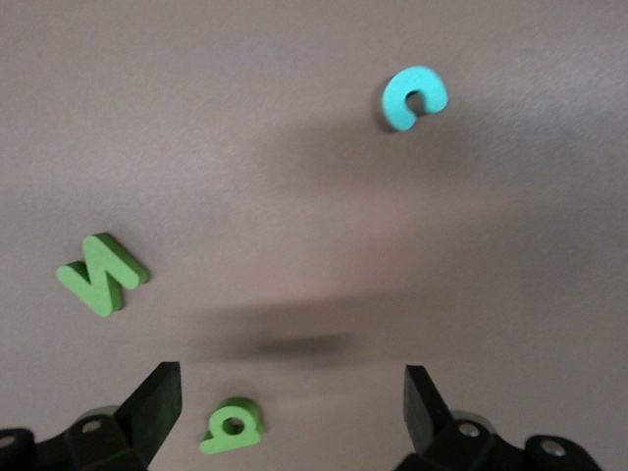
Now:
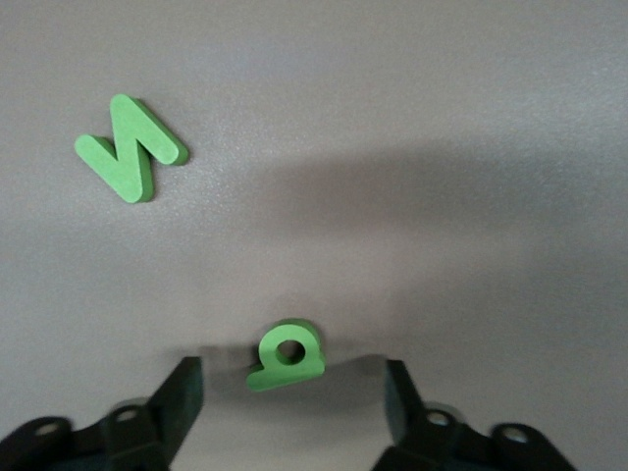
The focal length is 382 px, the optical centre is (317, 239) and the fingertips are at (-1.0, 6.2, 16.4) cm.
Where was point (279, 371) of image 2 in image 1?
[224, 439]
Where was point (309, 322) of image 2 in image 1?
[249, 401]
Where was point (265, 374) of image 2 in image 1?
[214, 441]
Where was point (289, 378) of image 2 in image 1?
[233, 445]
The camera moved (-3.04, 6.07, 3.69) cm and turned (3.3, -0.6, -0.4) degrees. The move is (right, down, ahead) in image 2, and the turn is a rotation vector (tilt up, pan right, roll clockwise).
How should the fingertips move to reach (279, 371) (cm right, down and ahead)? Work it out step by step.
Match in image 1: (224, 439)
Lens distortion: small
Without the rotation = (224, 439) rotated by (-3.3, 0.6, 0.4) degrees = (224, 467)
Disparity in y = 467 - 371 = 96 px
Pixels from centre = 467 - 239 = 228 px
Depth = (focal length * move down - pixels from centre * move ahead) / disparity = (382 * 6.07 - 228 * 3.69) / 96 = (2318.74 - 841.32) / 96 = 1477.42 / 96 = 15.4 cm
Right of the camera = (x - centre x) * depth / focal length = (279 - 317) * 15.4 / 382 = -1.5 cm
Down from the camera = (y - centre y) * depth / focal length = (371 - 239) * 15.4 / 382 = 5.3 cm
Offset = (right, down, depth) - fingertips = (-1.5, 5.3, 15.4) - (-1.0, 6.2, 16.4) = (-0.5, -0.9, -1.0) cm
Between the fingers? yes
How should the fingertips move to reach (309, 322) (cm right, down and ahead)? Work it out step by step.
Match in image 1: (249, 401)
Lens distortion: small
Without the rotation = (249, 401) rotated by (-3.3, 0.6, 0.4) degrees = (250, 427)
Disparity in y = 427 - 322 = 105 px
Pixels from centre = 427 - 239 = 188 px
Depth = (focal length * move down - pixels from centre * move ahead) / disparity = (382 * 6.07 - 188 * 3.69) / 105 = (2318.74 - 693.72) / 105 = 1625.02 / 105 = 15.5 cm
Right of the camera = (x - centre x) * depth / focal length = (309 - 317) * 15.5 / 382 = -0.3 cm
Down from the camera = (y - centre y) * depth / focal length = (322 - 239) * 15.5 / 382 = 3.4 cm
Offset = (right, down, depth) - fingertips = (-0.3, 3.4, 15.5) - (-1.0, 6.2, 16.4) = (0.7, -2.8, -0.9) cm
Between the fingers? no
